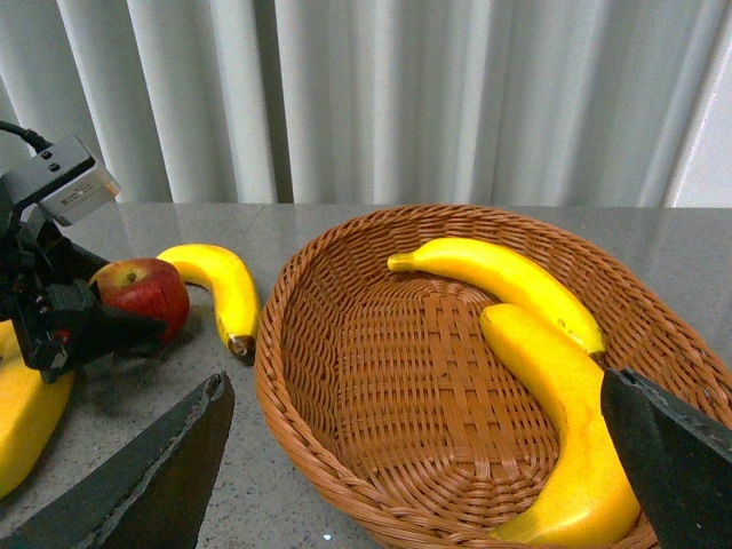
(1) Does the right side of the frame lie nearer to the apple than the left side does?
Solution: no
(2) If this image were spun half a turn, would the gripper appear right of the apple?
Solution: no
